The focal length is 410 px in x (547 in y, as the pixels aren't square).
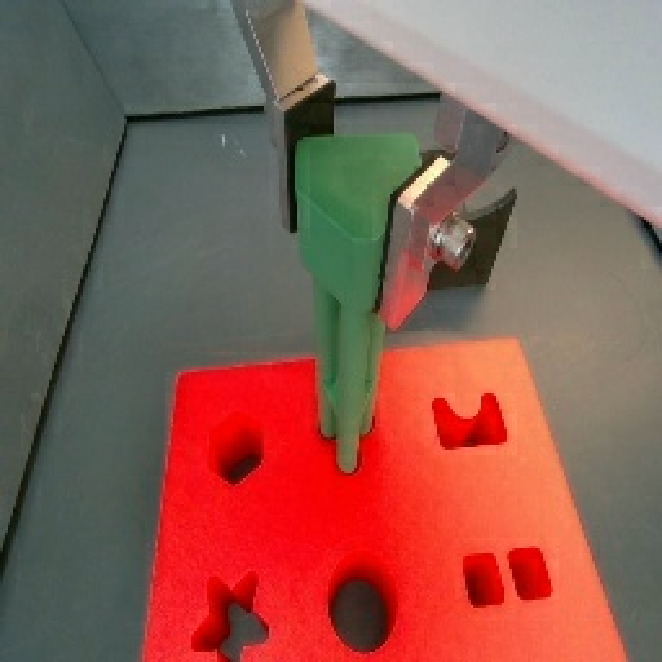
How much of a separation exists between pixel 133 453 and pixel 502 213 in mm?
307

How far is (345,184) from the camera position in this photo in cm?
12.6

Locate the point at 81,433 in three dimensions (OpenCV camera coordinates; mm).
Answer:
(-182, 56, 302)

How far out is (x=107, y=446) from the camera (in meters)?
0.297

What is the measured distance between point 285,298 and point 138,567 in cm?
18.8

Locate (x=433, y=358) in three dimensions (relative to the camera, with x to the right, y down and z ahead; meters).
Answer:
(0.072, 0.012, 0.266)

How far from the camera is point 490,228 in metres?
0.315

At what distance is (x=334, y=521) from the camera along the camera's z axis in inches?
8.67

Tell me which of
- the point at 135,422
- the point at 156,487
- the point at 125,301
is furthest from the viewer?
the point at 125,301

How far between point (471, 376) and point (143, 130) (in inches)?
16.94

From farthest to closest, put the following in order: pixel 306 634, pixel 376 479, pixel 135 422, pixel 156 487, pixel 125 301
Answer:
1. pixel 125 301
2. pixel 135 422
3. pixel 156 487
4. pixel 376 479
5. pixel 306 634

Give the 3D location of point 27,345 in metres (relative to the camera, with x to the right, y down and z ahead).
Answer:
(-0.227, 0.007, 0.308)

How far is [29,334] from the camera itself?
0.312 meters

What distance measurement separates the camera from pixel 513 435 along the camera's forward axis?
9.44 inches

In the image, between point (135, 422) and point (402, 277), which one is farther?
point (135, 422)

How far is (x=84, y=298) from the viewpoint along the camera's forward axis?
362 millimetres

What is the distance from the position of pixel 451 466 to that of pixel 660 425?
0.183m

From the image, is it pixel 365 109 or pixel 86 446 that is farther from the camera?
pixel 365 109

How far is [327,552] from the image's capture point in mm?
213

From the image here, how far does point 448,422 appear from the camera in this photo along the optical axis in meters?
0.256

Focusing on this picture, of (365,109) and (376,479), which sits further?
(365,109)

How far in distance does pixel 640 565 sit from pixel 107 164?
532mm

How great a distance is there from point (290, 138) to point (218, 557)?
16.5 cm
